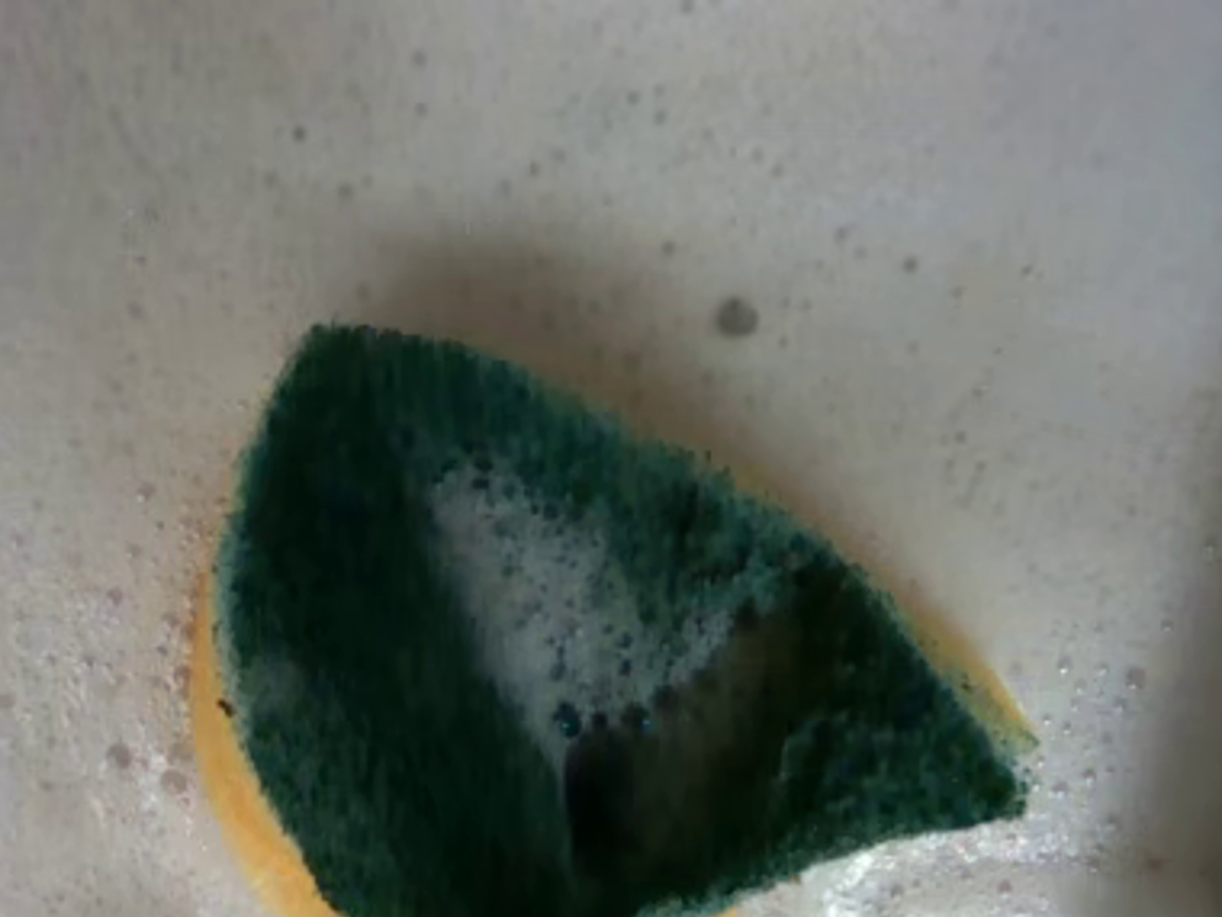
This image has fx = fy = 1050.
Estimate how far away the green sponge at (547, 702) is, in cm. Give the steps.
True size ≈ 5.2 cm
Endpoints: (225, 544), (849, 851)
Size in pixels = √((849 − 225)² + (851 − 544)²) = 695 px
Distance from the camera = focal length × true size ÷ size in pixels = 1050 × 5.2 ÷ 695 = 7.9 cm
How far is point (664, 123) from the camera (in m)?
0.094
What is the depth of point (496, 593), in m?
0.076
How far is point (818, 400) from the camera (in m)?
0.100
